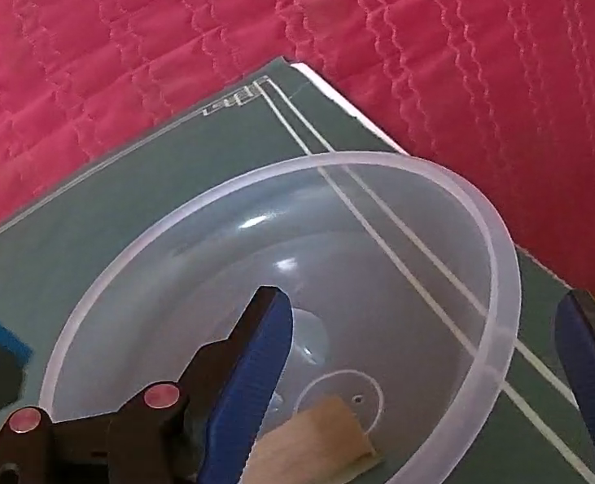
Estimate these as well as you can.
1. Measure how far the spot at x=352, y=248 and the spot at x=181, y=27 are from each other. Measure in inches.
16.5 inches
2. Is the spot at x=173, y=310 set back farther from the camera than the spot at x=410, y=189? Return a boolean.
True
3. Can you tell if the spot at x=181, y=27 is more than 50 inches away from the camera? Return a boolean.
False
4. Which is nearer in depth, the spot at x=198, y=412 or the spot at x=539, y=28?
The spot at x=198, y=412
